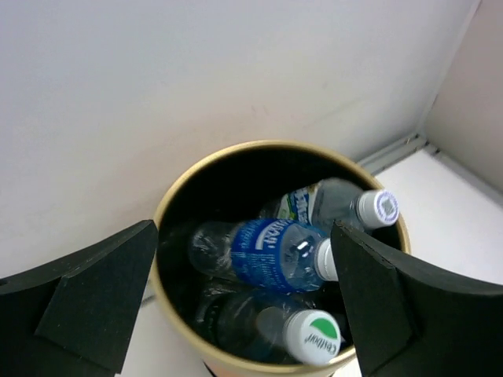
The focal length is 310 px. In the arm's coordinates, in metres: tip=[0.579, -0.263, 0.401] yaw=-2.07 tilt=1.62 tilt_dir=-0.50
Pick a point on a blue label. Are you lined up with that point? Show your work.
Blue label: at (275, 256)
Spot straight below the gripper: (250, 325)
Error right in the image ≈ 0.021 m
Error up in the image ≈ 0.041 m
Image right, in the arm's axes = (cos(yaw), sin(yaw)) = (cos(-2.07), sin(-2.07)) = (-0.479, -0.878)
Image up, in the arm's axes = (-sin(yaw), cos(yaw)) = (0.878, -0.479)
Move = error right × image right + error up × image up = 0.021 × (-0.479, -0.878) + 0.041 × (0.878, -0.479) = (0.026, -0.038) m
New position = tip + move = (0.579, -0.263) + (0.026, -0.038) = (0.605, -0.301) m
Distance to move = √(0.026² + (-0.038)²) = 0.046 m
Lined up (within 0.02 m)? 0.046 ≥ 0.02, so no
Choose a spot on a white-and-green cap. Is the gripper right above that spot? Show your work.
White-and-green cap: at (313, 338)
Spot straight below the gripper: (250, 325)
Error right in the image ≈ 0.041 m
Error up in the image ≈ -0.027 m
Image right, in the arm's axes = (cos(yaw), sin(yaw)) = (cos(-2.07), sin(-2.07)) = (-0.479, -0.878)
Image up, in the arm's axes = (-sin(yaw), cos(yaw)) = (0.878, -0.479)
Move = error right × image right + error up × image up = 0.041 × (-0.479, -0.878) + (-0.027) × (0.878, -0.479) = (-0.043, -0.023) m
New position = tip + move = (0.579, -0.263) + (-0.043, -0.023) = (0.536, -0.286) m
Distance to move = √((-0.043)² + (-0.023)²) = 0.049 m
Lined up (within 0.02 m)? 0.049 ≥ 0.02, so no
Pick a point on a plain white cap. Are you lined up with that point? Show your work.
Plain white cap: at (377, 208)
Spot straight below the gripper: (250, 325)
Error right in the image ≈ 0.104 m
Error up in the image ≈ 0.067 m
Image right, in the arm's axes = (cos(yaw), sin(yaw)) = (cos(-2.07), sin(-2.07)) = (-0.479, -0.878)
Image up, in the arm's axes = (-sin(yaw), cos(yaw)) = (0.878, -0.479)
Move = error right × image right + error up × image up = 0.104 × (-0.479, -0.878) + 0.067 × (0.878, -0.479) = (0.009, -0.123) m
New position = tip + move = (0.579, -0.263) + (0.009, -0.123) = (0.588, -0.386) m
Distance to move = √(0.009² + (-0.123)²) = 0.123 m
Lined up (within 0.02 m)? 0.123 ≥ 0.02, so no
